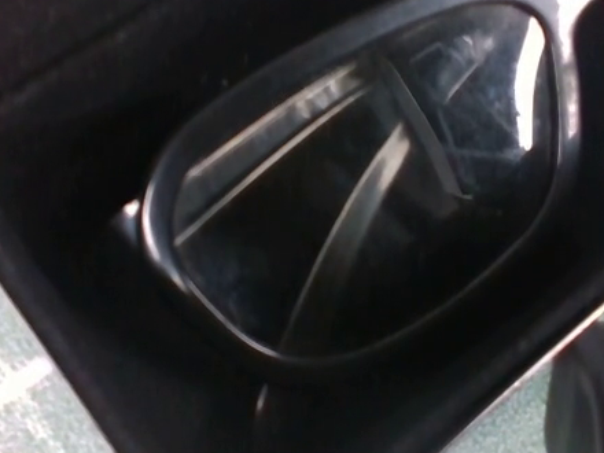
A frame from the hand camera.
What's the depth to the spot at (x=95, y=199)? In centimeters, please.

9.7 cm.

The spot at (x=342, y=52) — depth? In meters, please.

0.099 m.

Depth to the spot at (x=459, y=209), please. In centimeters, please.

10.1 cm.

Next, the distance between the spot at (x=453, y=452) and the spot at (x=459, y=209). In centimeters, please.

4.5 cm.

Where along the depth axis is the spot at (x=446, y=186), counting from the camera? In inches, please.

4.0 in.

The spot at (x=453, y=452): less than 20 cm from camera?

Yes.

